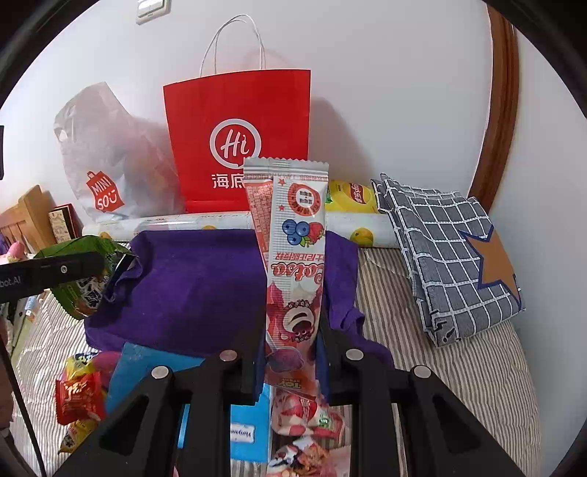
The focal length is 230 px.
Question: Locate a folded checked cloth with one point. Format: JSON
Answer: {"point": [448, 257]}

Question: At which pixel can you see the tall pink-and-white wafer packet, and how far away, in centimetres? Format: JSON
Answer: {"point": [294, 264], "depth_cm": 9.0}

Question: Give the pixel coordinates of a yellow chip bag. Format: JSON
Answer: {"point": [352, 196]}

